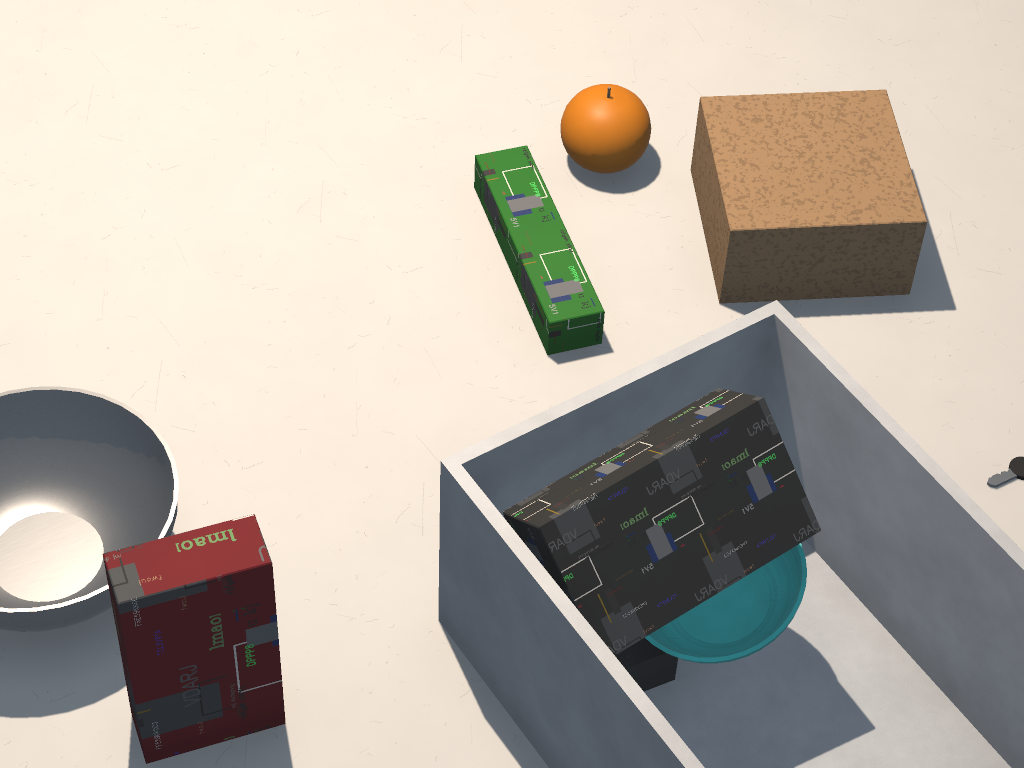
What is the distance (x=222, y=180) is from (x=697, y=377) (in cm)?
49.4

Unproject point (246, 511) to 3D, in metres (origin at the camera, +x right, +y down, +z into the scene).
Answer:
(-0.185, 0.089, 1.523)

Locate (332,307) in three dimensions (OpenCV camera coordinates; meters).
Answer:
(-0.135, -0.058, 1.653)

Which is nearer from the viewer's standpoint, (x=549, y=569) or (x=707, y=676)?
(x=549, y=569)

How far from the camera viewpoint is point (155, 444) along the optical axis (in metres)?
1.480

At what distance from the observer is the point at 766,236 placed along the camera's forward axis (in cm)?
161.7

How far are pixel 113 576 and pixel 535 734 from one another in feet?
0.975

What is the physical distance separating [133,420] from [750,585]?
16.96 inches

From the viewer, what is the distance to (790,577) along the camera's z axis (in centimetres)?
141.0

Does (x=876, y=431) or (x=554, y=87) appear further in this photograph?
(x=554, y=87)

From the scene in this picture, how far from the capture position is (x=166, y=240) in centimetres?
169.4

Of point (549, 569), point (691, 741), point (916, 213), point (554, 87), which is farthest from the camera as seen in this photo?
point (554, 87)

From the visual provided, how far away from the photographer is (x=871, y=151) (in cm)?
167.0

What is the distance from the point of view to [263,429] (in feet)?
5.159

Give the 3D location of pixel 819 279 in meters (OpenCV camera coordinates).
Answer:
(0.233, -0.079, 1.658)

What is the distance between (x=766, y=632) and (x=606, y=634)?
0.450 feet

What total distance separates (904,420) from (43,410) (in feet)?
2.020

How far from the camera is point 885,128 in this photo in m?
1.687

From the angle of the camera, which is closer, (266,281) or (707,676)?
(707,676)

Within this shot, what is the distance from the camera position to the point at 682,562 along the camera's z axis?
132.6 centimetres

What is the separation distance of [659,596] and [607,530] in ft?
0.179

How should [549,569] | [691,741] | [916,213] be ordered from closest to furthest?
1. [549,569]
2. [691,741]
3. [916,213]

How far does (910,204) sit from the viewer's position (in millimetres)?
1633
